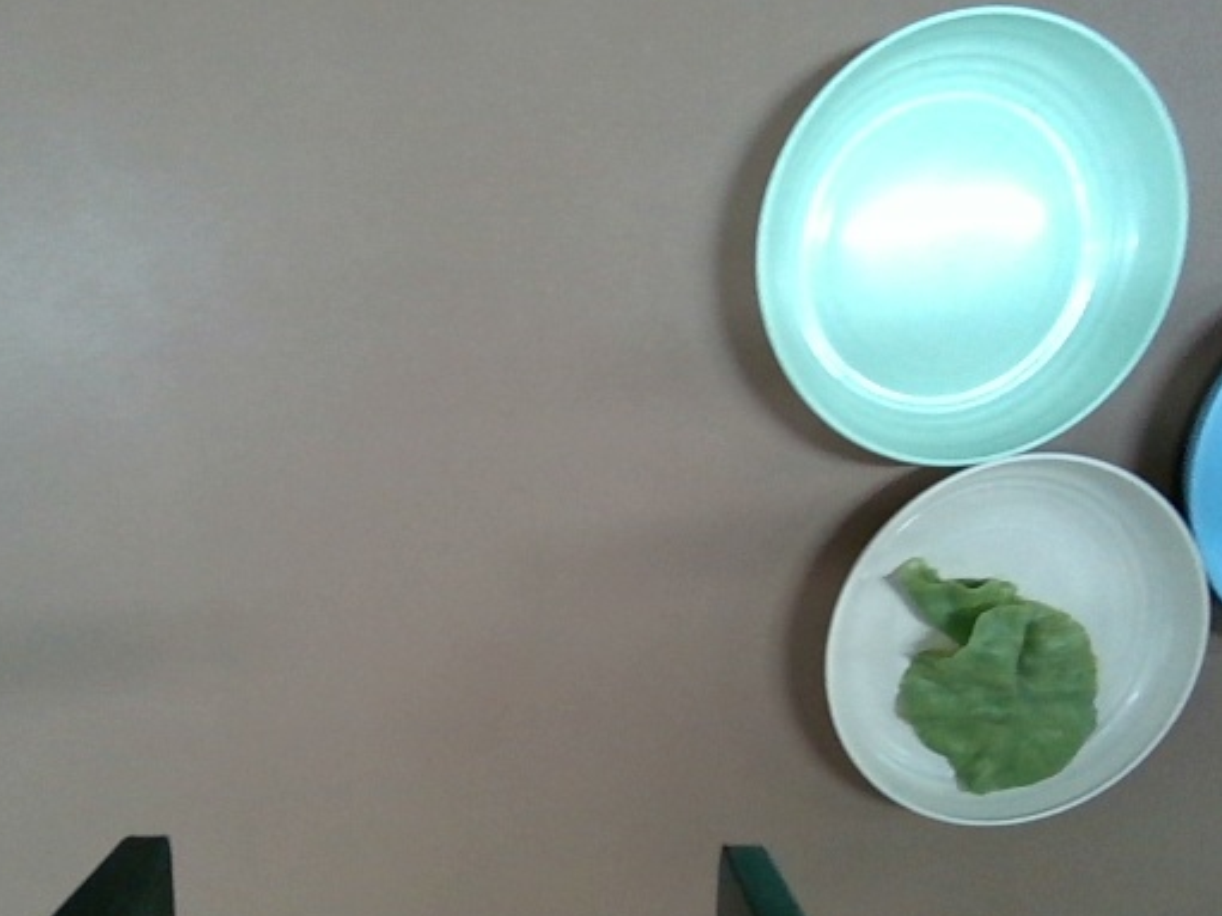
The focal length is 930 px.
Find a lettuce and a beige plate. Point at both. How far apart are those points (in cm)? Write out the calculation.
Lettuce: at (998, 692), depth: about 47.4 cm
Beige plate: at (1106, 565), depth: about 47.8 cm
Offset in the image plane: about 8.8 cm
Depth offset = 47.8 - 47.4 = 0.4 cm
Total distance = sqrt(offset in the image plane^2 + depth offset^2) = sqrt(8.8^2 + 0.4^2) = 8.8 cm
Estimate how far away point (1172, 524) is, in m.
0.452
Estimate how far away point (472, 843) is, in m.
0.503
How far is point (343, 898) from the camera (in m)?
0.507
